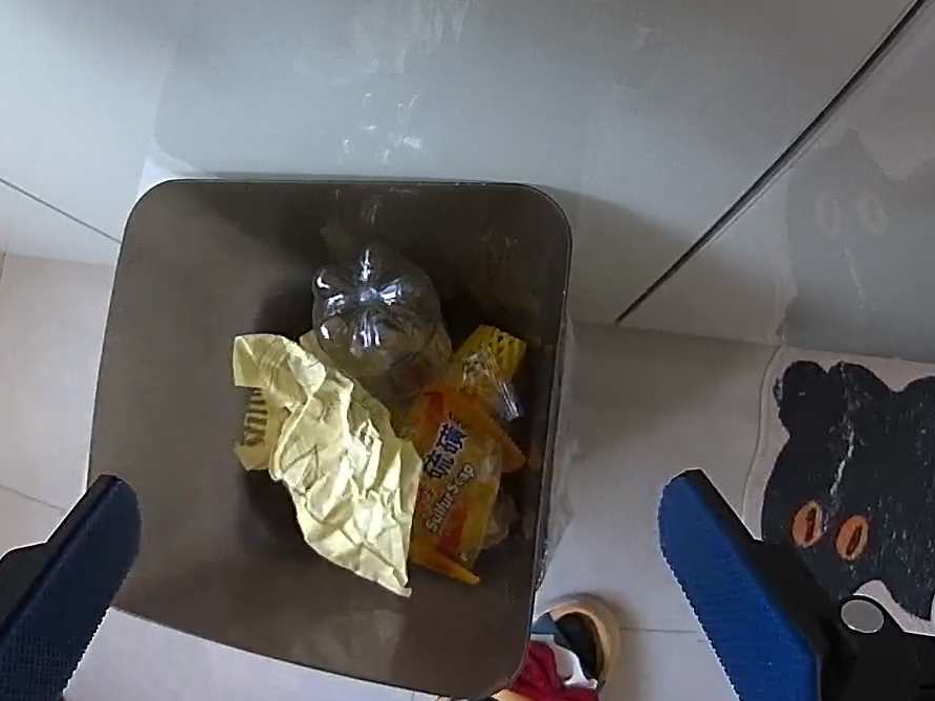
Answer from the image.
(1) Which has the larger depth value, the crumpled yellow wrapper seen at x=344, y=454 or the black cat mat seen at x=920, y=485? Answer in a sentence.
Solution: Ranking the crumpled yellow wrapper seen at x=344, y=454 and the black cat mat by depth, the farther comes out as the black cat mat.
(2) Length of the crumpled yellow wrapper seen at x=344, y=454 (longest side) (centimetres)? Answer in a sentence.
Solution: Judging from the image, the crumpled yellow wrapper seen at x=344, y=454 is about 13.0 cm long.
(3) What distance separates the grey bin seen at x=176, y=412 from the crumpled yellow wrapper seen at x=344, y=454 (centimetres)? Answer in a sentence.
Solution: Measured point to point, the grey bin and the crumpled yellow wrapper seen at x=344, y=454 are 8.7 cm apart.
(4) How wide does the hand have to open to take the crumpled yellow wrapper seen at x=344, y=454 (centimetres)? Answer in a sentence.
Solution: To fit around the crumpled yellow wrapper seen at x=344, y=454, the fingers should spread 6.3 cm.
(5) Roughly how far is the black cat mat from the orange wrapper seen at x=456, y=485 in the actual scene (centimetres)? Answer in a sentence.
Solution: Taking depth into account, the black cat mat and the orange wrapper seen at x=456, y=485 are 56.2 cm apart.
